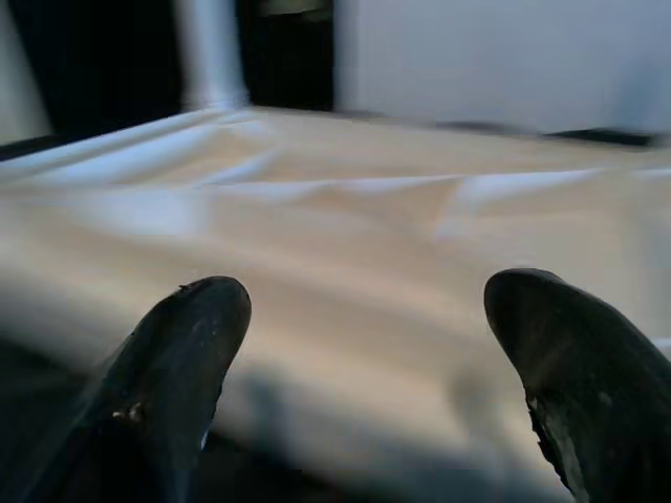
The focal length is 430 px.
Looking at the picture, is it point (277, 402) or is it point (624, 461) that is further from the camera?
point (277, 402)

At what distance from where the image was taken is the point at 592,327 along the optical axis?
0.069 meters

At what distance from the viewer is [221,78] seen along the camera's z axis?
20.74 inches

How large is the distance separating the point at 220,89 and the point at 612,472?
0.550m

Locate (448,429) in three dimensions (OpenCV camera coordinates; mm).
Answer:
(33, 54, 123)

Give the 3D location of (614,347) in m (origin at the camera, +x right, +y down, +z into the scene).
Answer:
(0.043, 0.016, 0.065)

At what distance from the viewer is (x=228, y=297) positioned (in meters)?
0.091

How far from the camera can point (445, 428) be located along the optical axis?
0.124 meters

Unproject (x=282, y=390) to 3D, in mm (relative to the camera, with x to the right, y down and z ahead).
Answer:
(-17, 48, 141)

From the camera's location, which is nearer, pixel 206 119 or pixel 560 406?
pixel 560 406

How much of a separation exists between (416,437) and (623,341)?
7.3 cm

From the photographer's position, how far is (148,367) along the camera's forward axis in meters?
0.064

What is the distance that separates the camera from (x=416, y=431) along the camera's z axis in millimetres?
123

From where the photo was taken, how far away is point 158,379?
6.3 centimetres

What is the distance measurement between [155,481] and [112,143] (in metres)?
0.398

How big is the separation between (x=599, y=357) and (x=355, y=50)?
2.142 ft

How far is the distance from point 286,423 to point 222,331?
6.6cm

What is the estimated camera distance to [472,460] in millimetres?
117

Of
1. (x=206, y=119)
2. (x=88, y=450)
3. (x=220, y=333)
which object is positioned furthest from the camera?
(x=206, y=119)

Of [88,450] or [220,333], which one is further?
[220,333]

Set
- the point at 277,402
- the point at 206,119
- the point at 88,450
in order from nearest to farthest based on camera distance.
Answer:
1. the point at 88,450
2. the point at 277,402
3. the point at 206,119

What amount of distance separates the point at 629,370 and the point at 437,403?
76mm

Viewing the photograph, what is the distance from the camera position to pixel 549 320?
7.7 centimetres
